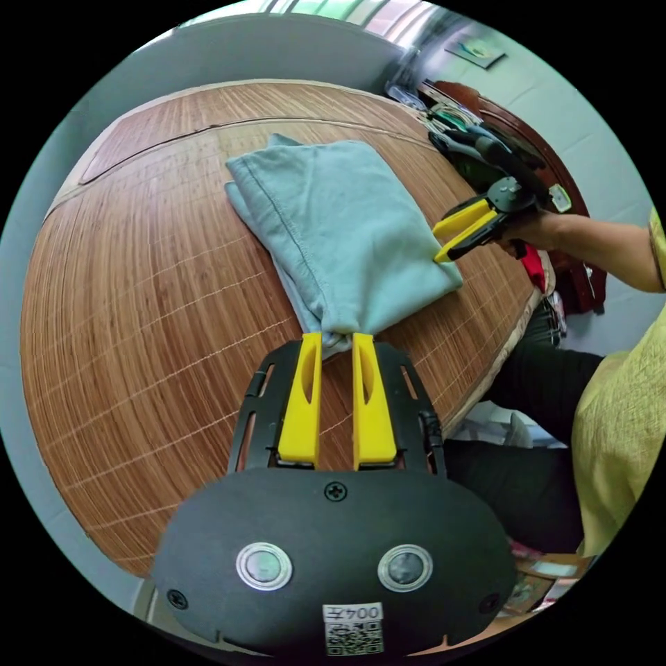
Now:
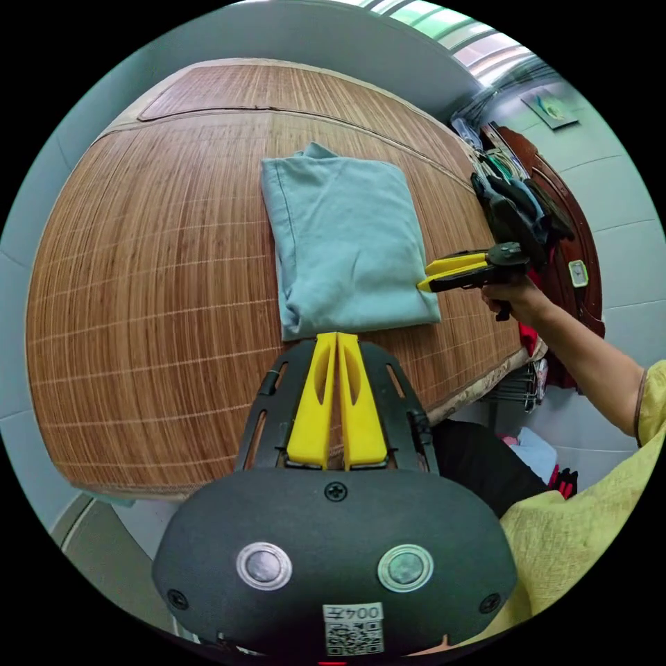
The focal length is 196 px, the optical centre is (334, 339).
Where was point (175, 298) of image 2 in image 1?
[172, 355]
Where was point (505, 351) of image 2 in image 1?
[523, 296]
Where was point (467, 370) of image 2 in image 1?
[499, 327]
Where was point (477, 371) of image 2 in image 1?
[507, 324]
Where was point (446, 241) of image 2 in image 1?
[433, 203]
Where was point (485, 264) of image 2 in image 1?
[495, 213]
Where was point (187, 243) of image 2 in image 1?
[166, 288]
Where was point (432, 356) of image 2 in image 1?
[465, 324]
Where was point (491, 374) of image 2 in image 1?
[519, 323]
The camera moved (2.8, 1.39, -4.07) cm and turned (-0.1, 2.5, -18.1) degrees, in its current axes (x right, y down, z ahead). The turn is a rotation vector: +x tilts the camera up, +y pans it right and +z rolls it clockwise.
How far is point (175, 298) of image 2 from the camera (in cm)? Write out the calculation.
Match in image 1: (172, 355)
Lens distortion: too large to triangulate
Depth by eye: about 20.2 cm
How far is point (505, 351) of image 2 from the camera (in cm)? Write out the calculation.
Match in image 1: (523, 296)
Lens distortion: too large to triangulate
Depth by eye: about 56.0 cm
